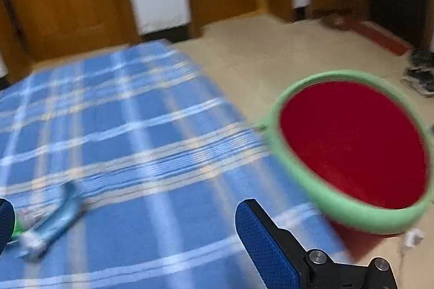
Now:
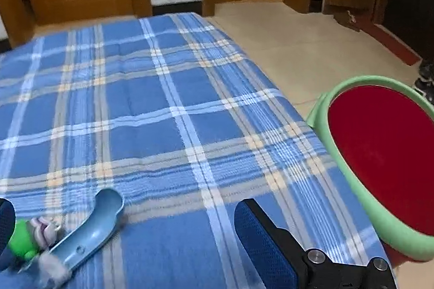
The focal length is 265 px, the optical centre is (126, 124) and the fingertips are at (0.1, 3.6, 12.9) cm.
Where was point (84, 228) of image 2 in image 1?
[56, 214]
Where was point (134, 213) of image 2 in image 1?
[95, 202]
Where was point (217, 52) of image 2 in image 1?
[173, 74]
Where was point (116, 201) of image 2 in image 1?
[81, 194]
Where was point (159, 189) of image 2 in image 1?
[114, 183]
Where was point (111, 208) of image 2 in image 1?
[78, 200]
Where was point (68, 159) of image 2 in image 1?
[49, 168]
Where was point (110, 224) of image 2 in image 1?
[76, 210]
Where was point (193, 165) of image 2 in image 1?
[142, 164]
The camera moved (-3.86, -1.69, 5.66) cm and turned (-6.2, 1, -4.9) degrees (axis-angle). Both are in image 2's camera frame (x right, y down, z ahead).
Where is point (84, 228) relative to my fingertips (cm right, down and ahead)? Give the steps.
Same point in image 1: (56, 214)
Lens distortion: small
Without the rotation = (56, 214) rotated by (6.2, -1, 4.9) degrees = (47, 177)
Shift in y = 177 - 228 = -51 px
Pixels from centre = 177 - 124 = 53 px
Depth = (focal length × move down - pixels from centre × move ahead) / shift = (265 × (-1.69) - 53 × 5.66) / (-51) = (-447.85 - 299.98) / (-51) = -747.83 / (-51) = 14.7 cm
Right of the camera ≈ -2.5 cm
Down from the camera ≈ 6.2 cm
Offset = (right, down, depth) - fingertips = (-2.5, 6.2, 14.7) - (0.1, 3.6, 12.9) = (-2.6, 2.6, 1.8) cm
Between the fingers? no
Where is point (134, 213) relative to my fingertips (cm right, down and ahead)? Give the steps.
Same point in image 1: (95, 202)
Lens distortion: small
Without the rotation = (95, 202) rotated by (6.2, -1, 4.9) degrees = (86, 169)
Shift in x = 86 - 134 = -48 px
Pixels from centre = 86 - 126 = -40 px
Depth = (focal length × move right - pixels from centre × move ahead) / shift = (265 × (-3.86) - (-40) × 5.66) / (-48) = (-1022.9 - (-226.4)) / (-48) = -796.5 / (-48) = 16.6 cm
Right of the camera ≈ 0.6 cm
Down from the camera ≈ 5.8 cm
Offset = (right, down, depth) - fingertips = (0.6, 5.8, 16.6) - (0.1, 3.6, 12.9) = (0.5, 2.2, 3.7) cm
Between the fingers? no
